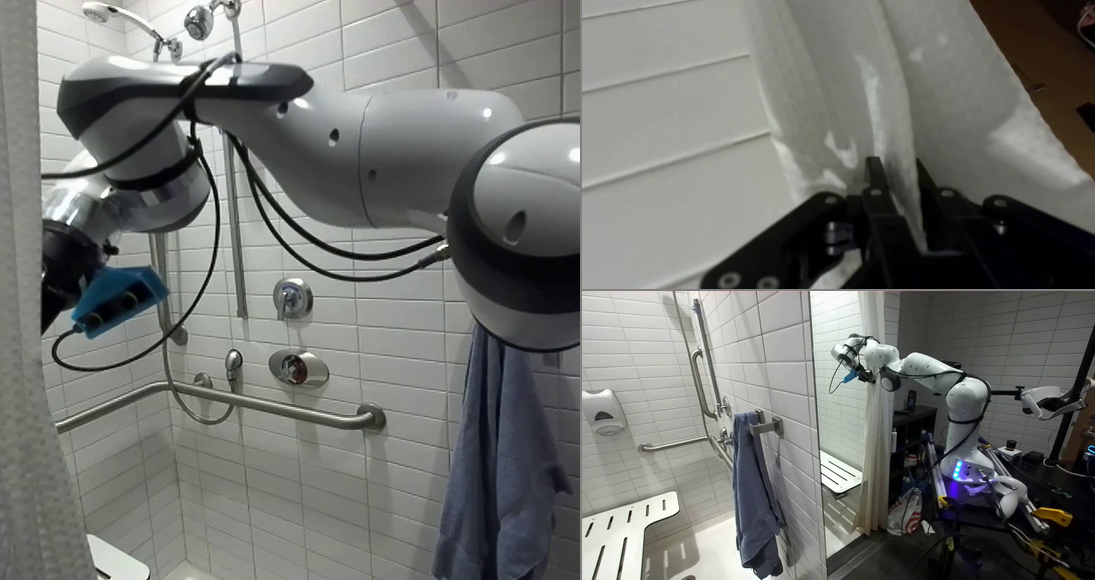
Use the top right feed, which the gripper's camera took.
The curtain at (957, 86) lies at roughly 21.6 centimeters from the camera.
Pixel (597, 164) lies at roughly 21.9 centimeters from the camera.
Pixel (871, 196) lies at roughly 12.3 centimeters from the camera.
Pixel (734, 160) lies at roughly 22.5 centimeters from the camera.
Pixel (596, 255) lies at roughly 19.7 centimeters from the camera.
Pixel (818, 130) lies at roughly 19.3 centimeters from the camera.
